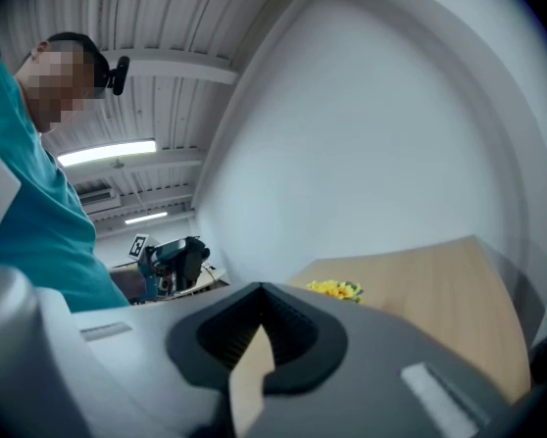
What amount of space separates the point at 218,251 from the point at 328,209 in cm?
294.3

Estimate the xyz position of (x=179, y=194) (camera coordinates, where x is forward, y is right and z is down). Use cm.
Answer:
(358.2, -256.5, -67.2)

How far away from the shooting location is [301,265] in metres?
1.282

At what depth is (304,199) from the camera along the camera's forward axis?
1.099 metres

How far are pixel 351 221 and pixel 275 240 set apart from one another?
2.607 ft

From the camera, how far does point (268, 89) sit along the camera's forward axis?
3.482 ft

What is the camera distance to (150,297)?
23.3 cm

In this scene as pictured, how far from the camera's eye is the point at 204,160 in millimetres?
2347

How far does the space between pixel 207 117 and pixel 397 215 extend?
2.505 m

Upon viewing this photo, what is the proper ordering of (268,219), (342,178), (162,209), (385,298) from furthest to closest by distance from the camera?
(162,209) → (268,219) → (342,178) → (385,298)

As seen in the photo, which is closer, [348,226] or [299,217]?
[348,226]

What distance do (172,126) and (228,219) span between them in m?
1.704

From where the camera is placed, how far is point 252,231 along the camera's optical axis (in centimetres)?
181.3

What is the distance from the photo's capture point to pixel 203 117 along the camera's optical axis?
1.800 meters

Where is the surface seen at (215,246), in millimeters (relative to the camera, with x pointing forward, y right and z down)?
(3374, -1397, 670)

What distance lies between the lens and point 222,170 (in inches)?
83.58

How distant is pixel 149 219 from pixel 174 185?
5.129ft

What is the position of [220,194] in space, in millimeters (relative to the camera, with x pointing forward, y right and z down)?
(2375, -898, -414)

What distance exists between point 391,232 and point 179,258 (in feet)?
3.019

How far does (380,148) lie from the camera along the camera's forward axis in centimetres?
63.4

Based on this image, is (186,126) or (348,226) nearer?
(348,226)

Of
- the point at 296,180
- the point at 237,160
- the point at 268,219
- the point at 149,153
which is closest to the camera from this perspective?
the point at 296,180

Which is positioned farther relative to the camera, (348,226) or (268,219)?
(268,219)
